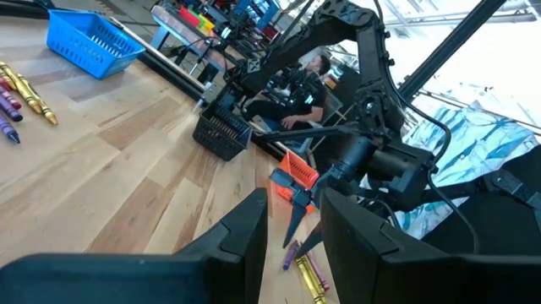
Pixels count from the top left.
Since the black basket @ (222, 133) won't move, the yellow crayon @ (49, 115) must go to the right in the image to meet it.
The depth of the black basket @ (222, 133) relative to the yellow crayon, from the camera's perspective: farther.
